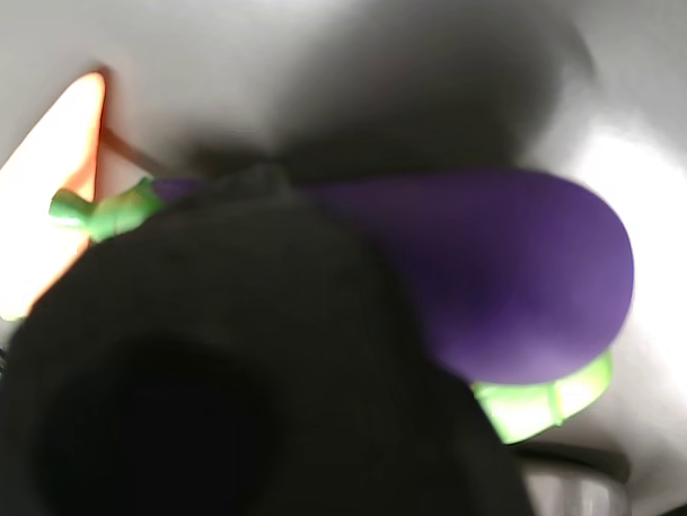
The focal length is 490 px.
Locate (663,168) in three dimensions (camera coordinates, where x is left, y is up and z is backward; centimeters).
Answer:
(-7.2, 2.0, -8.7)

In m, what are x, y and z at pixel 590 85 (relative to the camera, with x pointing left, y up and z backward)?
(-0.048, 0.034, -0.080)

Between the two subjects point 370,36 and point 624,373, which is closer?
point 370,36

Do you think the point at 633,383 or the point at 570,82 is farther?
the point at 633,383

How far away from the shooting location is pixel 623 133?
0.278 feet

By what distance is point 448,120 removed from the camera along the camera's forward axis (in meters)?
0.09

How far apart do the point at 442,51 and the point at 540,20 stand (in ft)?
0.07

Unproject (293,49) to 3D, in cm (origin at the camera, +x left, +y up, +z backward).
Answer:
(1.0, 4.1, -8.8)

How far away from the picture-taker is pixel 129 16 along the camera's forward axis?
86 millimetres

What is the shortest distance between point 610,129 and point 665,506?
1.036 ft

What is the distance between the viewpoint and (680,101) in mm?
75

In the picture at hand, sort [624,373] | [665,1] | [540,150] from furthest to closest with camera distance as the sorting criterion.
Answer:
[624,373] > [540,150] > [665,1]

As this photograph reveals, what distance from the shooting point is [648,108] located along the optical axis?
0.08 m

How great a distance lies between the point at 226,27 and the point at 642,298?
126mm

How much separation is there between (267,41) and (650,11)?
77 millimetres

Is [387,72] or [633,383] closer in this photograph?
[387,72]

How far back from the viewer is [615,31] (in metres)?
0.07

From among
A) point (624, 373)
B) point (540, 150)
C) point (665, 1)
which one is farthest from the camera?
point (624, 373)

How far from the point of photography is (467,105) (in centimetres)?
9.0

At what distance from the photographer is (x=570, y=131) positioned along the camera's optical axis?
0.09m

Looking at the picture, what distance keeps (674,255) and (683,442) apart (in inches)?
5.70

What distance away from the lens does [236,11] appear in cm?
8.4

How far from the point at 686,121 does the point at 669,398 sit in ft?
0.41
